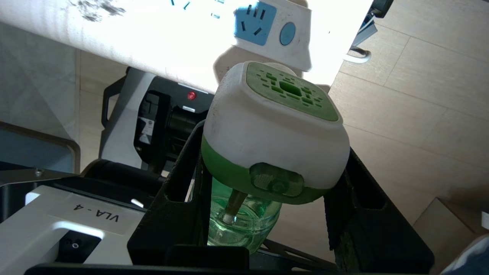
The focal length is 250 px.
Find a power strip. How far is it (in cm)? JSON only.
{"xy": [264, 26], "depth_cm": 24.7}
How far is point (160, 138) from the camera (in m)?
0.947
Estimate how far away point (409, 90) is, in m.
1.049
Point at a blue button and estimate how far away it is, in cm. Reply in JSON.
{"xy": [287, 33], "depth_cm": 24.7}
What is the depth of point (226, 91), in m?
0.091
